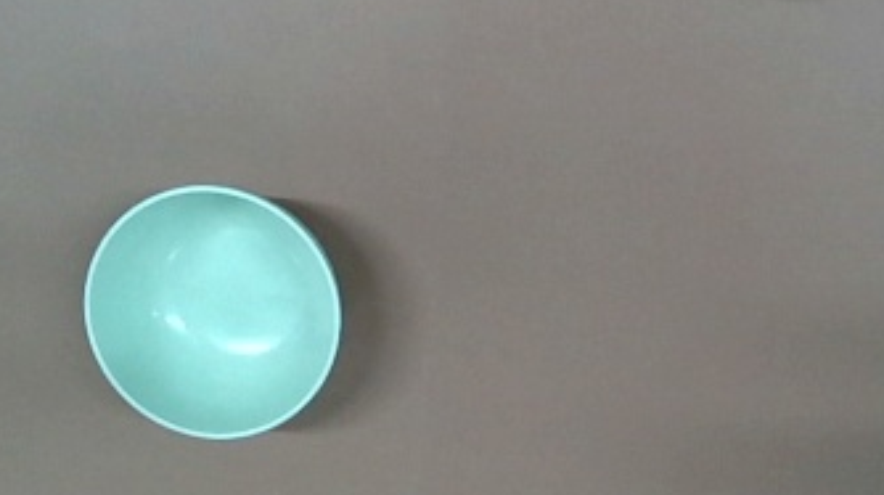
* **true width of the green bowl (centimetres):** 13.5
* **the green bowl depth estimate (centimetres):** 58.4
